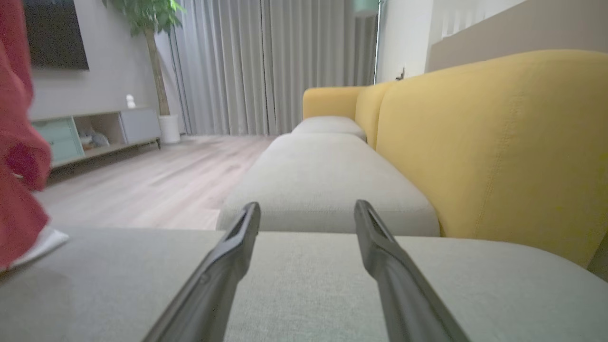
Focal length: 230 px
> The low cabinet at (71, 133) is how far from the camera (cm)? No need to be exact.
180 cm
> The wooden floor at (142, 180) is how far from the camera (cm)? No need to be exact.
179 cm
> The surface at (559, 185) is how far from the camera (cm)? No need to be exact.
42 cm
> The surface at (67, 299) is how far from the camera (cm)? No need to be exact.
25 cm
